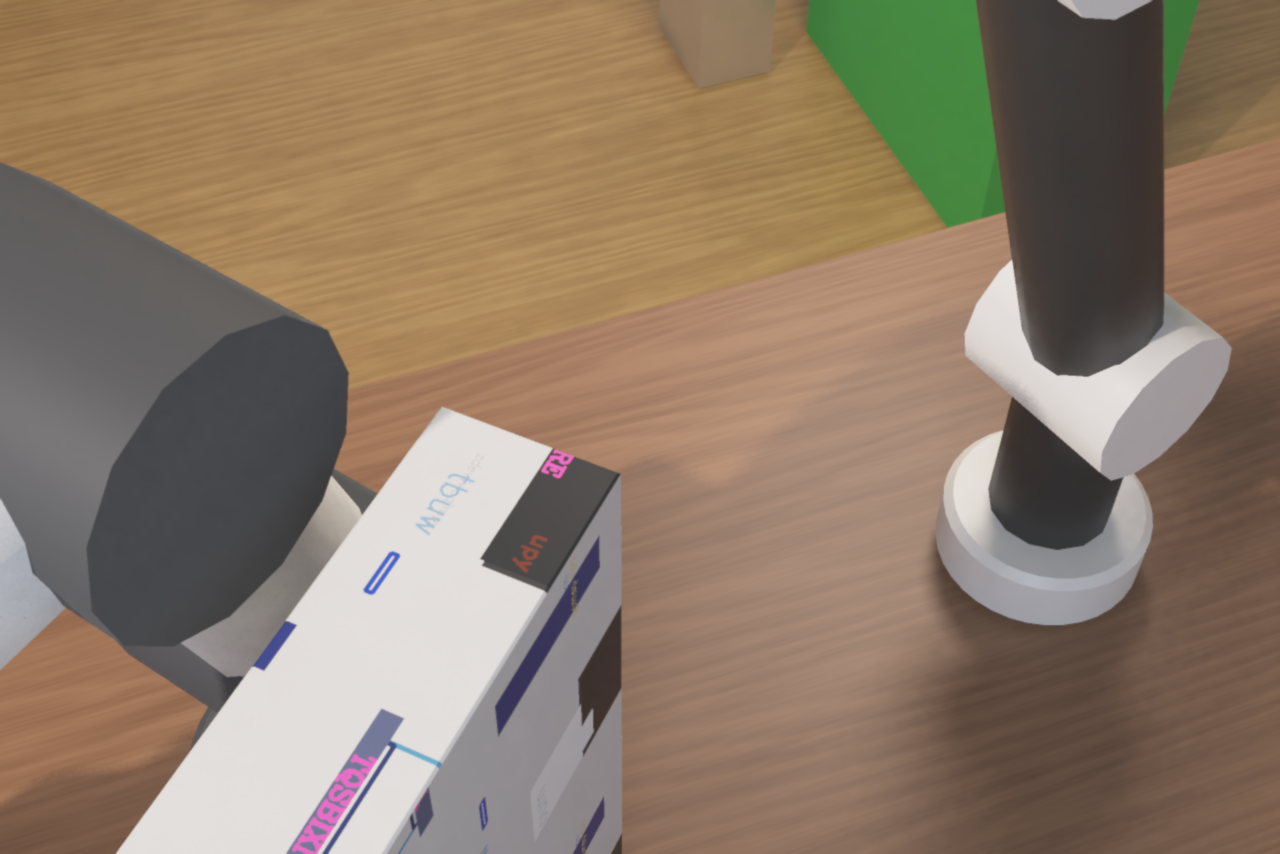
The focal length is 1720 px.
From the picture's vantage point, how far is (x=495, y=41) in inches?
82.82

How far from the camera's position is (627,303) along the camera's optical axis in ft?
5.954

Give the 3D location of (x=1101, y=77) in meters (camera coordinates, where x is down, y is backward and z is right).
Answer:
(-0.106, -0.522, 0.141)

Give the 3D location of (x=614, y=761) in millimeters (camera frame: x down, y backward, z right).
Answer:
(111, -571, -8)

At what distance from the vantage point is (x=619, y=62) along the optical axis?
2079 millimetres

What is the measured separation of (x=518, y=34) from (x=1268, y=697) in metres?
1.537

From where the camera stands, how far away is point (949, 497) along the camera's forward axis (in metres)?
0.796

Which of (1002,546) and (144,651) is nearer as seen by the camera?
(144,651)

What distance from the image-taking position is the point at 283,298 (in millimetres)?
1816

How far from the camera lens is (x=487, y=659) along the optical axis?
16.67 inches

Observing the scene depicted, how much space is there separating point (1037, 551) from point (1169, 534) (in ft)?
0.297

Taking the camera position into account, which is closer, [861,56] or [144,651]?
[144,651]

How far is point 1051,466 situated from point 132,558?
1.414ft

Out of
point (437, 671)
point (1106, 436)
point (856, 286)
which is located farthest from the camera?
point (856, 286)

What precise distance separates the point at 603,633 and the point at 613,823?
0.127 m

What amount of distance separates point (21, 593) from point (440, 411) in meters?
0.119

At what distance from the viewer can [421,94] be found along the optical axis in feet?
6.682

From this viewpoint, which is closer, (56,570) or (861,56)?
(56,570)

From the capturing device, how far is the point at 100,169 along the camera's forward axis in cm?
194.6

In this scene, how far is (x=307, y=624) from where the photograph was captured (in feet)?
1.410

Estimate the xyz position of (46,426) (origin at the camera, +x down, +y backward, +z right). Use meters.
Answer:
(0.000, -0.414, -0.143)

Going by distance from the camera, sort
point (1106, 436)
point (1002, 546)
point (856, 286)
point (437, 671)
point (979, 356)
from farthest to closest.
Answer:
point (856, 286) → point (1002, 546) → point (979, 356) → point (1106, 436) → point (437, 671)

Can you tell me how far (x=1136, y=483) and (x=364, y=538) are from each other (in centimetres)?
46.6
